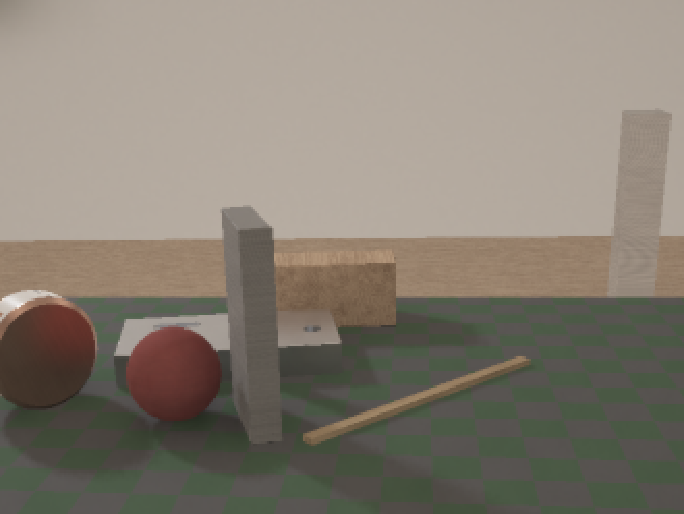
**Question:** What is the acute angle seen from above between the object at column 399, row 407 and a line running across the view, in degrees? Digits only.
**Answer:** 40

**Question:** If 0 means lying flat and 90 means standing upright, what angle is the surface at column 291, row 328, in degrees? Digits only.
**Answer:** 0

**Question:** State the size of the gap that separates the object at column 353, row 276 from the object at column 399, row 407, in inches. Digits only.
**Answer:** 5.3

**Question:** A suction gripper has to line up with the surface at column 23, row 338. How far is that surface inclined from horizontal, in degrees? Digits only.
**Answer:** 90

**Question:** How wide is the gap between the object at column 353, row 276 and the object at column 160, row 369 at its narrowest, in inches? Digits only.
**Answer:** 6.5

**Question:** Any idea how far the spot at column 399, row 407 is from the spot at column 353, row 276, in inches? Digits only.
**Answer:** 7.9

